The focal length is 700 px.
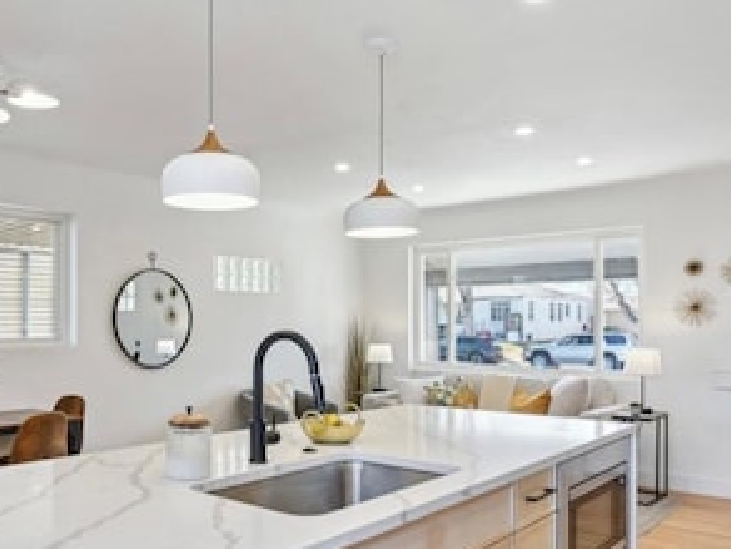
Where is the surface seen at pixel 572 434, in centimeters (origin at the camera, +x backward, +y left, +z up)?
(-270, -73, -59)

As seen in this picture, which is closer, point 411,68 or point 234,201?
point 234,201

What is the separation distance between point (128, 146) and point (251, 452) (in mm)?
3073

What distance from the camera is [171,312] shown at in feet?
18.1

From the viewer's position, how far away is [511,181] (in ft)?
20.2

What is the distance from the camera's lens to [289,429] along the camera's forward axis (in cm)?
264

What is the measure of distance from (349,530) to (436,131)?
137 inches

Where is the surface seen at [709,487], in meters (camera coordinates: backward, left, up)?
(-5.88, -2.58, -1.67)

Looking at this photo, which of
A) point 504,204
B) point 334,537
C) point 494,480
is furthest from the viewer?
point 504,204

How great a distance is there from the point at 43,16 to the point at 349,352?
540cm

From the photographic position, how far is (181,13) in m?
2.71

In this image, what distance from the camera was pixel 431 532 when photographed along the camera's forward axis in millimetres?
1669

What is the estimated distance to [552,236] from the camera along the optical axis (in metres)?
6.77

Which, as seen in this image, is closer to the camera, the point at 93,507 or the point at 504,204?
the point at 93,507

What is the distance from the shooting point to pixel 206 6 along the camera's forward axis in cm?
266

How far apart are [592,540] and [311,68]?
228 centimetres

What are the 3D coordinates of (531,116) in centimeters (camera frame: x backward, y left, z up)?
(-433, -90, 88)

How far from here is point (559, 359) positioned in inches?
264

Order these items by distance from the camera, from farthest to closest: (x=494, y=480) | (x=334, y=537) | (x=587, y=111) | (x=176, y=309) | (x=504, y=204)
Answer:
(x=504, y=204) → (x=176, y=309) → (x=587, y=111) → (x=494, y=480) → (x=334, y=537)

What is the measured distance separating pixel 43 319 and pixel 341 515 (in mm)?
3972

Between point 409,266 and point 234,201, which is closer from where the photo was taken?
point 234,201

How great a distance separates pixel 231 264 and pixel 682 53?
12.6 feet

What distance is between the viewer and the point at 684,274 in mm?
6119
